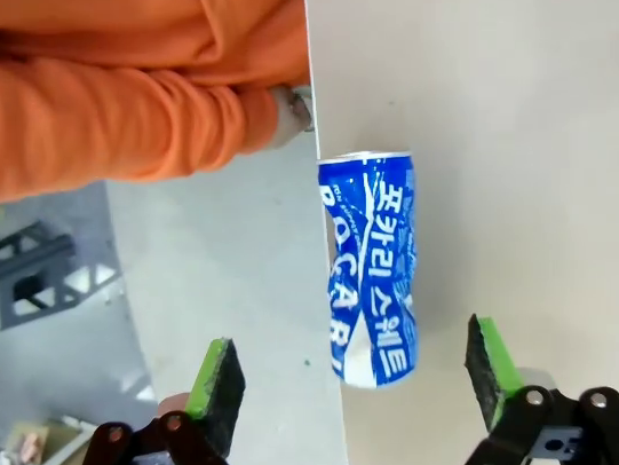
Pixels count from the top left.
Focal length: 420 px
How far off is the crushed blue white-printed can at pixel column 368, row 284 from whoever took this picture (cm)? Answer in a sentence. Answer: The crushed blue white-printed can at pixel column 368, row 284 appears at a camera distance of 21.1 centimetres.
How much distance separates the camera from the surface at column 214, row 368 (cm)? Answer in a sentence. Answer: From the viewpoint of this photo, the surface at column 214, row 368 is 12.0 centimetres away.
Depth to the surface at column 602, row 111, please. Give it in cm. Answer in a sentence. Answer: From where the picture was taken, the surface at column 602, row 111 is about 19.2 centimetres away.
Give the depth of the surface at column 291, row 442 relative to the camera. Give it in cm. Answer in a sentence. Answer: Along the camera's viewing axis, the surface at column 291, row 442 is 139.5 centimetres out.
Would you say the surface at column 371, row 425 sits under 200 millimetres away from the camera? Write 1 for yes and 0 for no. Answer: 0
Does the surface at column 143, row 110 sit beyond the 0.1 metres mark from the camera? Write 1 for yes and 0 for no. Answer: 1
